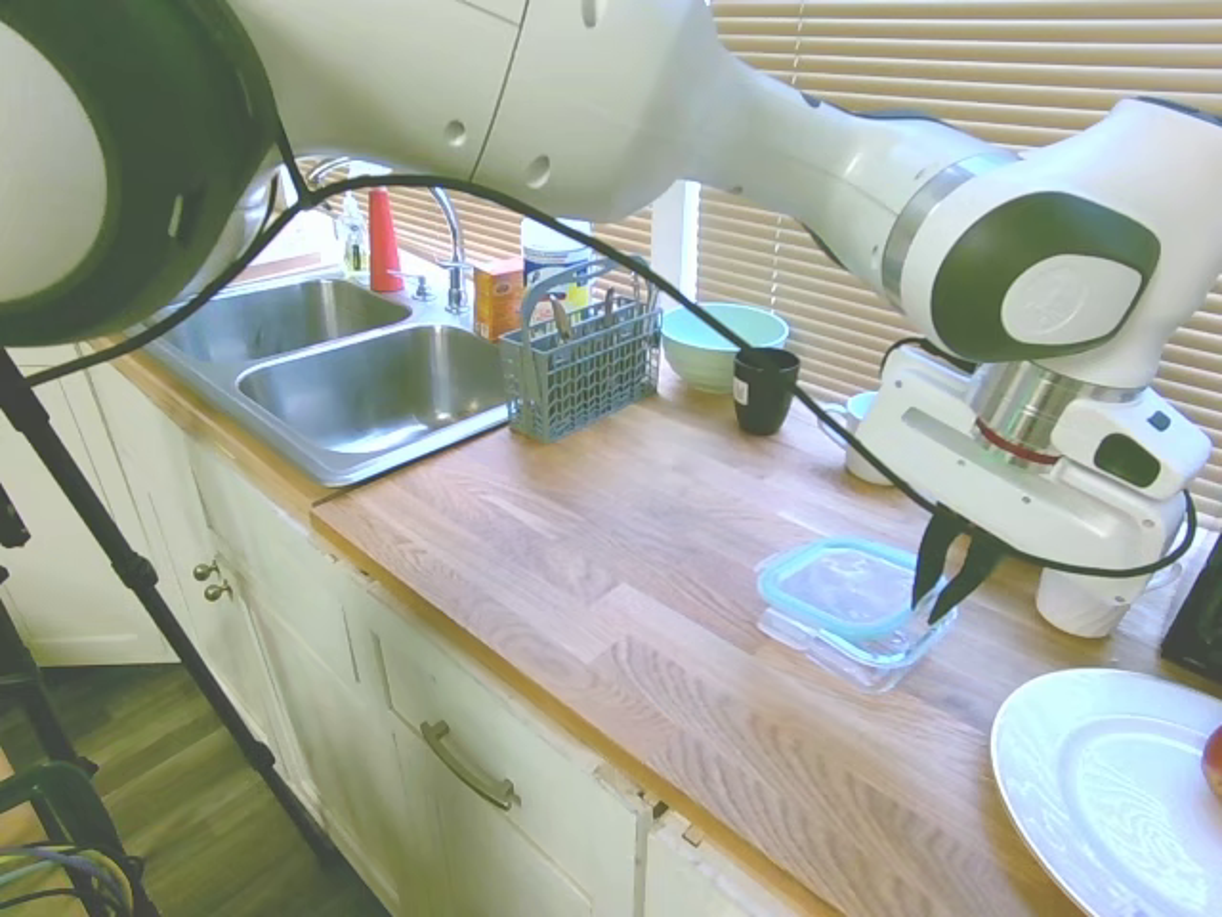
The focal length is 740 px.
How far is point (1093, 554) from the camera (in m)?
0.437
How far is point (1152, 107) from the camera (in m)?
0.342
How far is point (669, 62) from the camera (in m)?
0.250
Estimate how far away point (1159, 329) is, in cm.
37.9
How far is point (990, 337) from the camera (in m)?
0.349
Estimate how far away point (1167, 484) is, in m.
0.386
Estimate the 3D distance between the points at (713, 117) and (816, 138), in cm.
7.6
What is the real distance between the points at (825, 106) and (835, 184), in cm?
4.1
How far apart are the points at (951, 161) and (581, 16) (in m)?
0.216
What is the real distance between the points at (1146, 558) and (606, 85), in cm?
38.7
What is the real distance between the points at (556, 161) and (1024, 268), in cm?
21.3
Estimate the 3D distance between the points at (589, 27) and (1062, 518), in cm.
38.7
